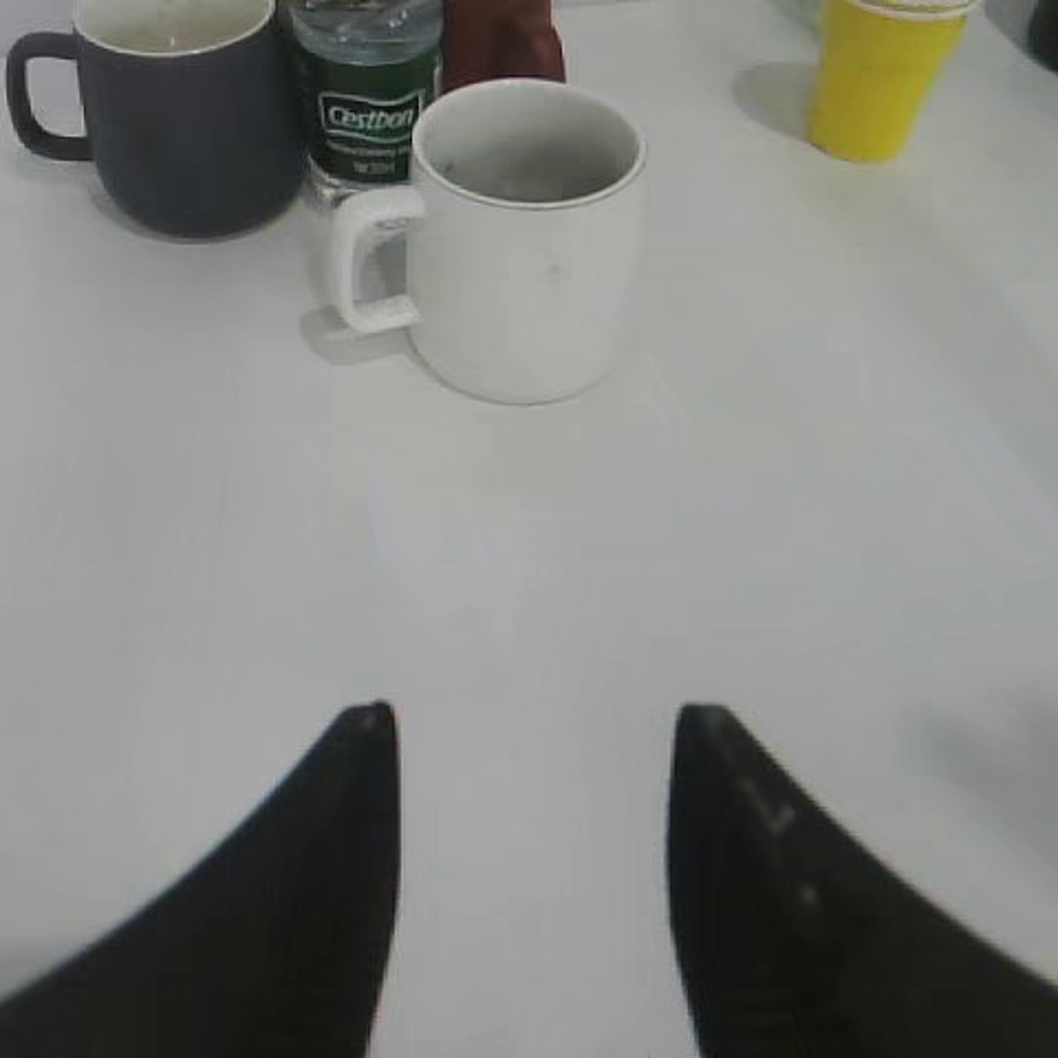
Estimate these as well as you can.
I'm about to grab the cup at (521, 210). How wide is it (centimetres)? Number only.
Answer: 10.4
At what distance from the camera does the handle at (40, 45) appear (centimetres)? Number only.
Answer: 44.2
